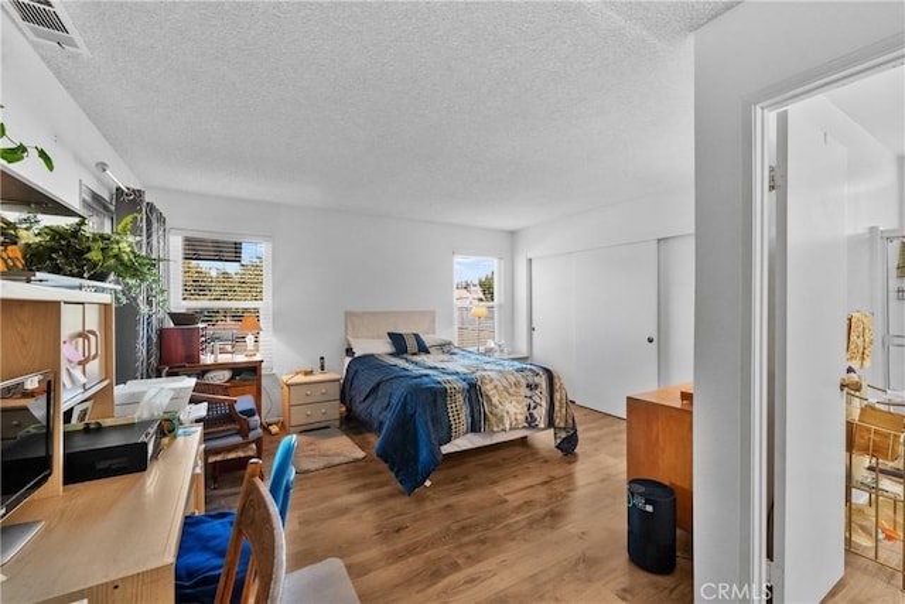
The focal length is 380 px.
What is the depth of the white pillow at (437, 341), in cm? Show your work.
Endpoints: (421, 336), (453, 343)
Physical size ≈ 41.1 cm
Apparent size = √((453 − 421)² + (343 − 336)²) = 33 px
Depth = focal length × physical size ÷ apparent size = 380 × 41.1 ÷ 33 = 473.3 cm
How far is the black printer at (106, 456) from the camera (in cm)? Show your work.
Endpoints: (63, 458), (159, 445)
Physical size ≈ 33.7 cm
Apparent size = √((159 − 63)² + (458 − 445)²) = 97 px
Depth = focal length × physical size ÷ apparent size = 380 × 33.7 ÷ 97 = 132.0 cm
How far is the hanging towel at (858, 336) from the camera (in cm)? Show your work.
Endpoints: (860, 311), (860, 369)
Physical size ≈ 32.9 cm
Apparent size = 369 − 311 = 58 px
Depth = focal length × physical size ÷ apparent size = 380 × 32.9 ÷ 58 = 215.6 cm
